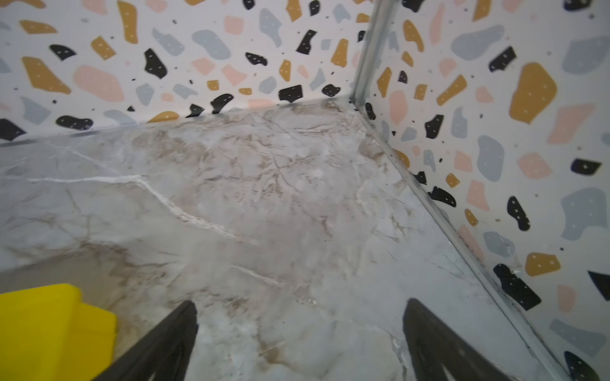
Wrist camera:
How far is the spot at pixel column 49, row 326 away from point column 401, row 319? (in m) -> About 0.312 m.
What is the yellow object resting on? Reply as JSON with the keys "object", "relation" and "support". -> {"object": "yellow object", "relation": "on", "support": "marble-patterned surface"}
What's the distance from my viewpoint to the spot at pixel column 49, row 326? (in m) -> About 0.153 m.
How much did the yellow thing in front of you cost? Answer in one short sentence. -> I can't tell its price from a photo.
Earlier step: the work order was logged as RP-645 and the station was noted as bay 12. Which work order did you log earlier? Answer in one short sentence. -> The work order I logged was RP-645.
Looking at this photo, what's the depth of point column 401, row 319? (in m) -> About 0.243 m.
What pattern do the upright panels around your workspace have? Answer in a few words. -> Terrazzo-style, multicoloured flecks on white
